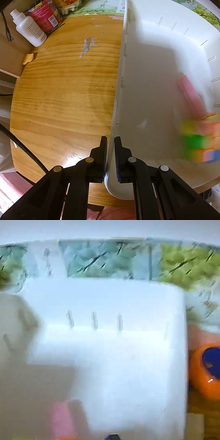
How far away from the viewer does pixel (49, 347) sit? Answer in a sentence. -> Its depth is about 352 mm.
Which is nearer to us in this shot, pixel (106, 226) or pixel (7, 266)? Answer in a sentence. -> Pixel (106, 226) is nearer the lens.
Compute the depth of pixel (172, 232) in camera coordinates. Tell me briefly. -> 367 mm, roughly.
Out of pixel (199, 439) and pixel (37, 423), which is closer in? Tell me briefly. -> Pixel (199, 439), I think.
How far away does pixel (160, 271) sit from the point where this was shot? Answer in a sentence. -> Pixel (160, 271) sits about 422 mm away.
